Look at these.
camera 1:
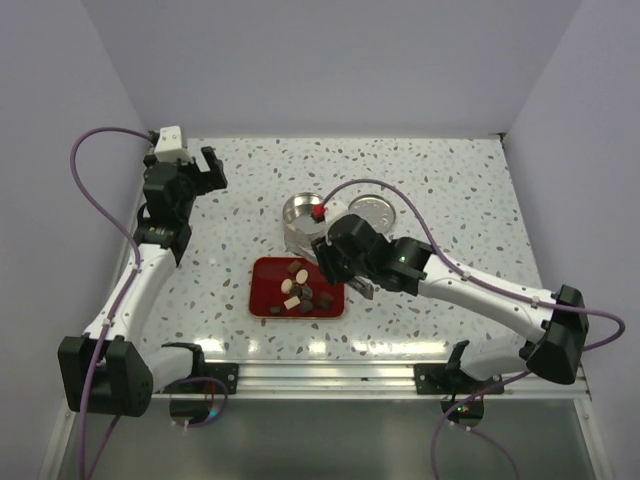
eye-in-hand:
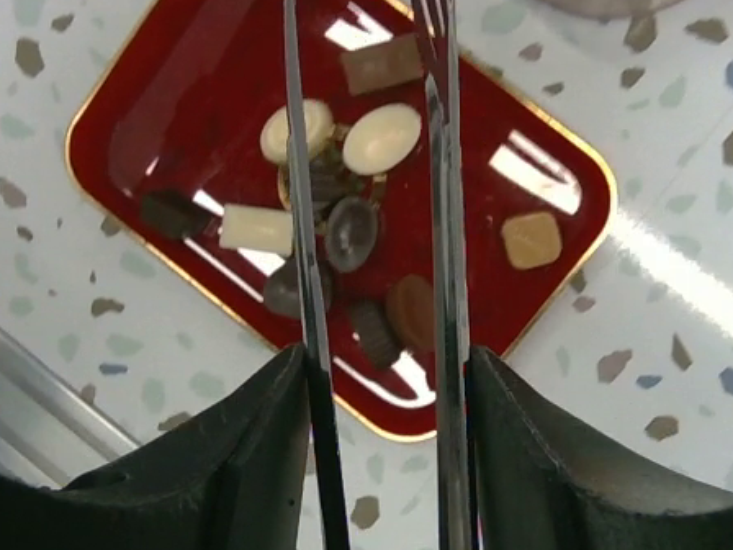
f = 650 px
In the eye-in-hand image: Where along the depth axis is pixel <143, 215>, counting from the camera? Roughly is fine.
315 millimeters

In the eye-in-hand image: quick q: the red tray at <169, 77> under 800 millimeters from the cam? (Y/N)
Y

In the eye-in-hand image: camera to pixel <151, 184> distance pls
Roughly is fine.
340 millimeters

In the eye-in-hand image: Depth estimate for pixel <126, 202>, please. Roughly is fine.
338 millimeters

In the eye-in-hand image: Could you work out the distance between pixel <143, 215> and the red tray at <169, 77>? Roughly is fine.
76 millimeters

